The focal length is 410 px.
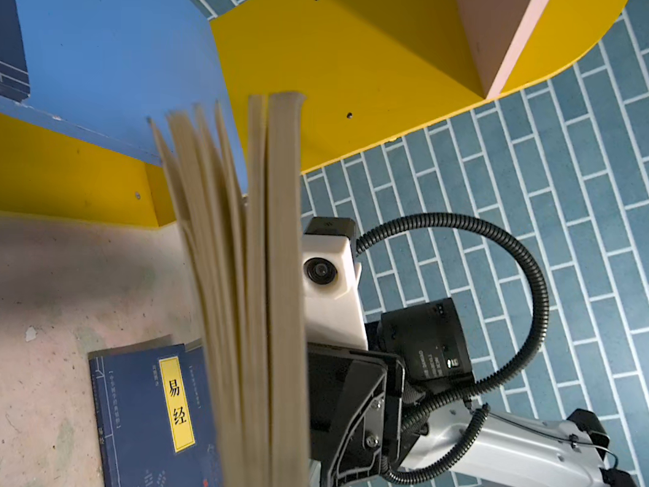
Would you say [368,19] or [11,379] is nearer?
[11,379]

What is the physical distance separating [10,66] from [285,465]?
20.4 centimetres

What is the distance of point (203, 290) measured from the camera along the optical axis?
0.07m

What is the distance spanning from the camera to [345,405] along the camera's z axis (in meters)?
0.21

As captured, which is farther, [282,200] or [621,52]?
[621,52]

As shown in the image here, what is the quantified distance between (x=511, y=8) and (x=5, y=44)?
0.978ft

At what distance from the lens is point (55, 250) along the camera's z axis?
0.34 metres

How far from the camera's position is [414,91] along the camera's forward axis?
0.44 m

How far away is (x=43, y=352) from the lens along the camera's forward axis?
0.31 meters

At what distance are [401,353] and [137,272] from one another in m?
0.30

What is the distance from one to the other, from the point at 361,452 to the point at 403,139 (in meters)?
0.67

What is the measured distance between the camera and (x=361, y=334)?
242 mm

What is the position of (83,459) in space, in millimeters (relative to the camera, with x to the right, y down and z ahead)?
(-203, 169, 315)

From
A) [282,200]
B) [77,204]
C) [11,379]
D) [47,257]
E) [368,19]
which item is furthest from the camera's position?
[368,19]

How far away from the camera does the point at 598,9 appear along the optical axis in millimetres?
406

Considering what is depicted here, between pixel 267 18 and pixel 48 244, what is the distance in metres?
0.32

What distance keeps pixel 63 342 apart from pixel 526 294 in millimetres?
735

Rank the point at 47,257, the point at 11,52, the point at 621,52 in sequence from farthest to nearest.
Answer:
1. the point at 621,52
2. the point at 47,257
3. the point at 11,52

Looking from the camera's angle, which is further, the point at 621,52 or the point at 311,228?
the point at 621,52

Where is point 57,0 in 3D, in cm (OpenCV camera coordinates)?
(-15.9, -13.5, 22.8)

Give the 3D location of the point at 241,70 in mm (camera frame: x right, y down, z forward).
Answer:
(-100, -186, 476)

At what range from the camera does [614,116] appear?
75.8 cm

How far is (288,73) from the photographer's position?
0.46m
